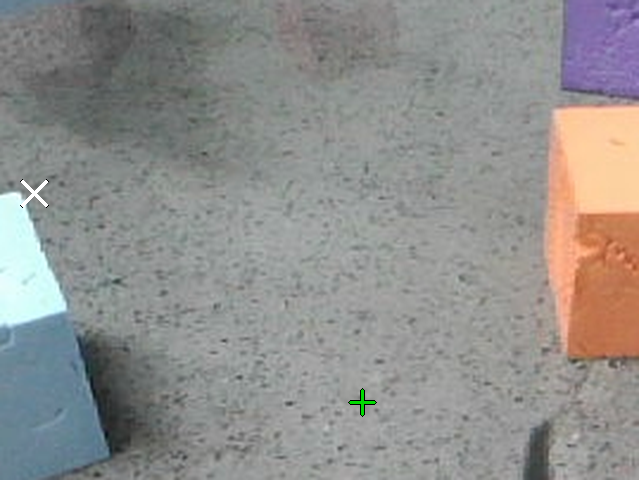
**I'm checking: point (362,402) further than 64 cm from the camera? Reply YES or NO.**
NO

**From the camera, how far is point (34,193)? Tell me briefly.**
About 46.7 cm.

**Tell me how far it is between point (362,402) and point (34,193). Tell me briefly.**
Somewhere around 17.2 cm.

